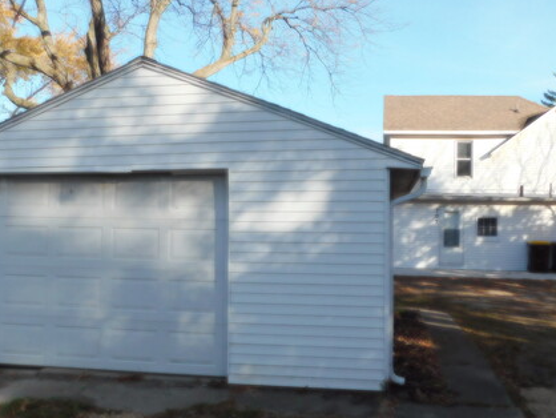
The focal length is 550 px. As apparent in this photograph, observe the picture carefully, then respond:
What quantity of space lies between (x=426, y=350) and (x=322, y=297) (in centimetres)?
252

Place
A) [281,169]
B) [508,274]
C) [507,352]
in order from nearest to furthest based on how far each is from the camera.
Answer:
[281,169], [507,352], [508,274]

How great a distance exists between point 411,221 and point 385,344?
15.1 m

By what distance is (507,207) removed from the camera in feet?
64.7

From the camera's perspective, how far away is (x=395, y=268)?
65.4 feet

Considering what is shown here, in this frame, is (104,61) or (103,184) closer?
(103,184)

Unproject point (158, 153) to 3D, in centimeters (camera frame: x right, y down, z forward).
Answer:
(-136, -64, 651)

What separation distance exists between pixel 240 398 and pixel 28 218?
3501mm

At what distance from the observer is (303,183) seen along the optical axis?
6.16 m

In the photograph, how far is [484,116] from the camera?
22133 mm

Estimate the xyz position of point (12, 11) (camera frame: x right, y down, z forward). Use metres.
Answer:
(-7.34, -5.49, 16.01)

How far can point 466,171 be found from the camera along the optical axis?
21241 millimetres

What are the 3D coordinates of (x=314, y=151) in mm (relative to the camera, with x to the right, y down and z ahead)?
(414, -646, 6156)

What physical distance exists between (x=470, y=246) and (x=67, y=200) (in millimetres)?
16248

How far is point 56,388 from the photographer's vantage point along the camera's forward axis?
6265 millimetres

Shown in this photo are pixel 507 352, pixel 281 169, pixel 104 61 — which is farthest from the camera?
pixel 104 61

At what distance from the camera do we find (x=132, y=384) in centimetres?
632

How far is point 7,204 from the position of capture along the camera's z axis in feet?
23.5

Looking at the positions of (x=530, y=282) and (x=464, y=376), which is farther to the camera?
(x=530, y=282)

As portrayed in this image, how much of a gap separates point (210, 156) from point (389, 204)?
6.86ft

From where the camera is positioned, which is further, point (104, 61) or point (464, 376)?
point (104, 61)

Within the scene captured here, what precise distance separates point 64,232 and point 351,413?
160 inches

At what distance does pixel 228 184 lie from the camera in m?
6.40
